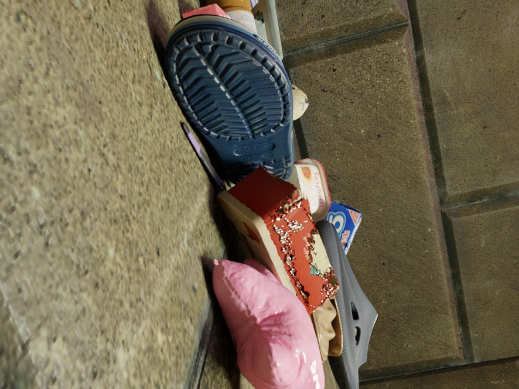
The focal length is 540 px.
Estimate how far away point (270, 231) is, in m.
0.555
